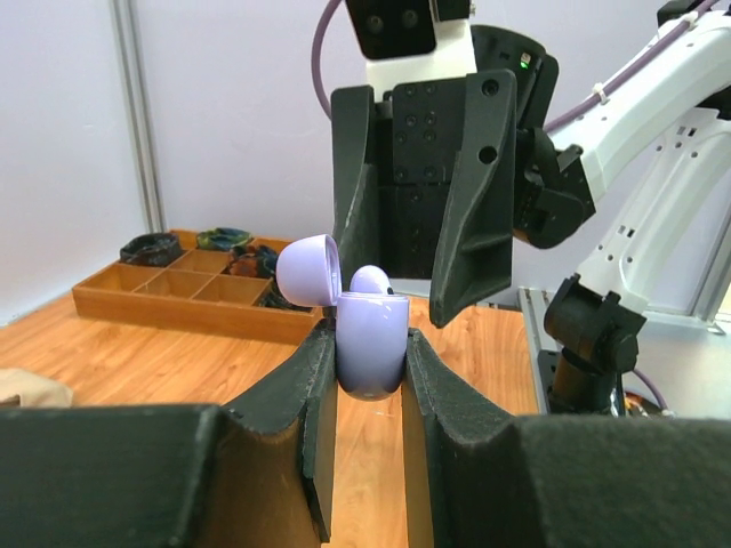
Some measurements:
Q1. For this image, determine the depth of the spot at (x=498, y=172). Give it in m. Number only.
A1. 0.199

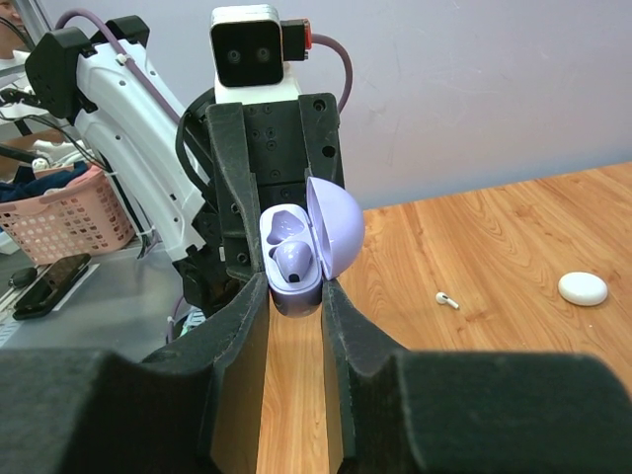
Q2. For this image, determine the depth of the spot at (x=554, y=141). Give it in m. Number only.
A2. 0.716

